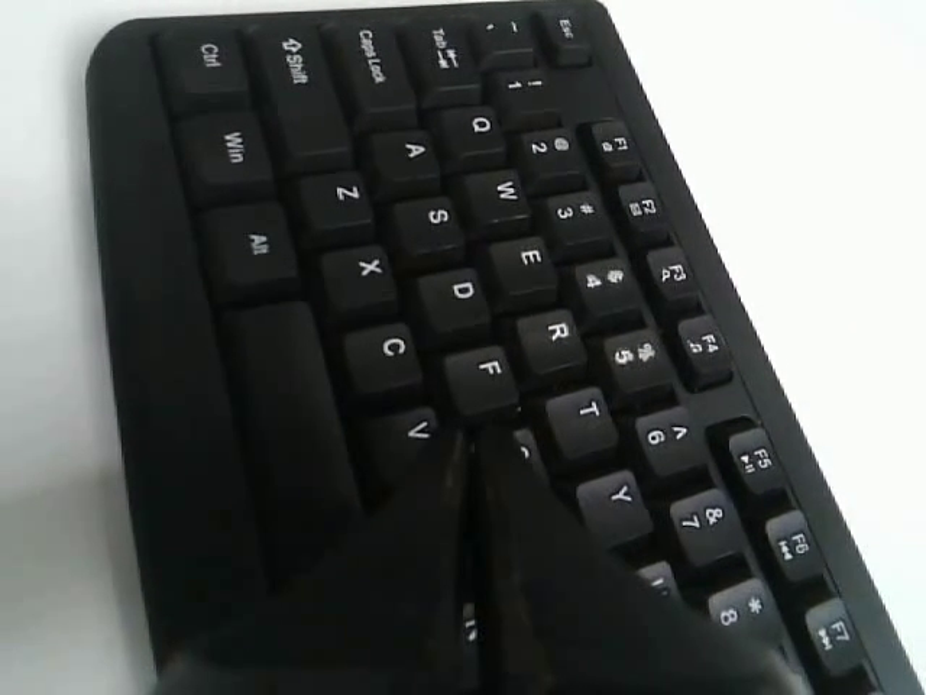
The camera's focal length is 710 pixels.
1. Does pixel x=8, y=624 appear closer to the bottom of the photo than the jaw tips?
yes
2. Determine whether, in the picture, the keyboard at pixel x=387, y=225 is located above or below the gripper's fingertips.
above
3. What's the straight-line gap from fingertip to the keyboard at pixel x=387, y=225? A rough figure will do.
72 millimeters
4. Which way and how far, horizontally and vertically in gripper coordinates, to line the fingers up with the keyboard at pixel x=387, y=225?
left 18 millimeters, then up 37 millimeters
